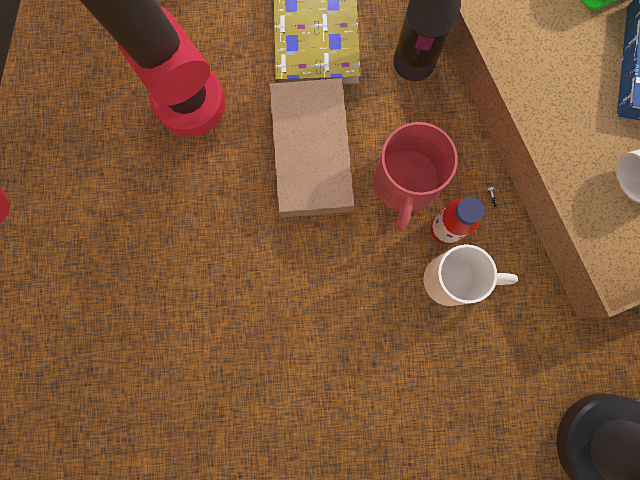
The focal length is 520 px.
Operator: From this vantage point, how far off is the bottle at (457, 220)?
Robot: 23.8 inches
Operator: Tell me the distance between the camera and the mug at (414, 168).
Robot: 28.2 inches
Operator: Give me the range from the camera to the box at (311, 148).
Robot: 27.1 inches
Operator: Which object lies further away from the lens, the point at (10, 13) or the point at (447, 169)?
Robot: the point at (447, 169)
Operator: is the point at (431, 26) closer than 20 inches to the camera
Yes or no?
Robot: no
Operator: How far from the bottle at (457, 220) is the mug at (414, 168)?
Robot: 5.4 inches
